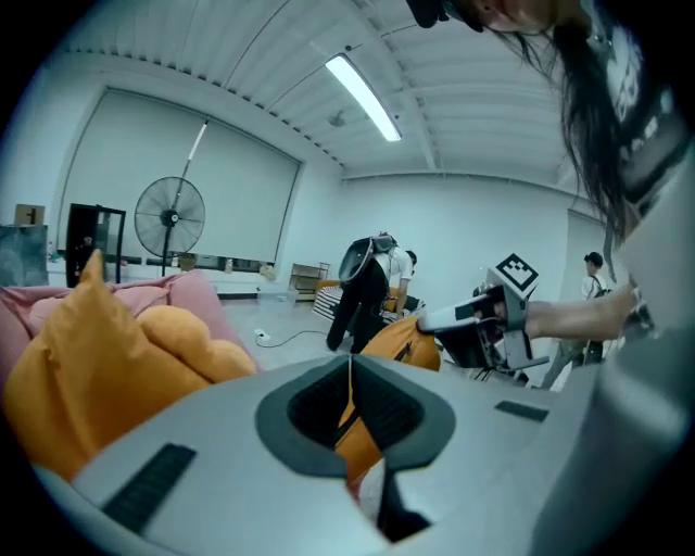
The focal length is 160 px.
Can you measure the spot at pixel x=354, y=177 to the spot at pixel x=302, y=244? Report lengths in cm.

Around 174.3 centimeters.

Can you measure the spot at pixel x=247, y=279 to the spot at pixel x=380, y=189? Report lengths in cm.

Around 282.2 centimeters.

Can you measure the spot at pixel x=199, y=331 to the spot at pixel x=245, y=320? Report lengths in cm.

Around 188.9 centimeters.

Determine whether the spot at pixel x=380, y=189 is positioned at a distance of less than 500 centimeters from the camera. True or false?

True.

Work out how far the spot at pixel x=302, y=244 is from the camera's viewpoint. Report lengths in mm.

Around 2977 millimeters.

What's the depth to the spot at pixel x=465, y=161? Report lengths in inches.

Around 72.0 inches.

